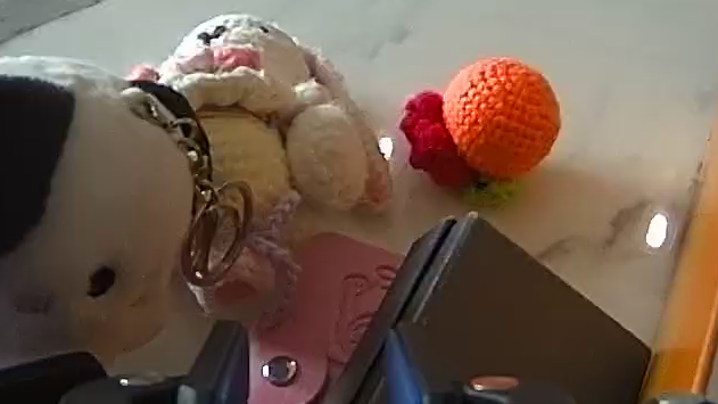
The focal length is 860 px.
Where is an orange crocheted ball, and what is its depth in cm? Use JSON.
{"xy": [500, 105], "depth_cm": 28.1}
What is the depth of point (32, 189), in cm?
15.4
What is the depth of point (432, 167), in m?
0.30
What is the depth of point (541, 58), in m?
0.35
